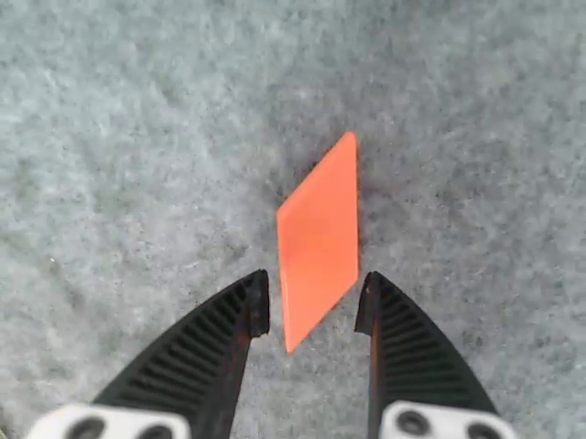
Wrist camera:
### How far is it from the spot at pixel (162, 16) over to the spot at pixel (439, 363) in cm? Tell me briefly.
~12.6 cm

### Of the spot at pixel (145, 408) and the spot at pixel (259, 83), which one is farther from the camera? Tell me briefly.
The spot at pixel (259, 83), I'd say.

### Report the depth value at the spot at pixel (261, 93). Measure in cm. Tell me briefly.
I'd estimate 13.5 cm.

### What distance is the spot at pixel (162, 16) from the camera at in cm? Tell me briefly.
Maybe 13.2 cm.

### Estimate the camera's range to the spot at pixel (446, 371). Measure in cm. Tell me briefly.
About 8.8 cm.

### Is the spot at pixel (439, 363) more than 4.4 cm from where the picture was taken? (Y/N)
Y

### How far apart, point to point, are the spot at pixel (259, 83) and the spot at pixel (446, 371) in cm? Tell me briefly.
It comes to 9.8 cm.

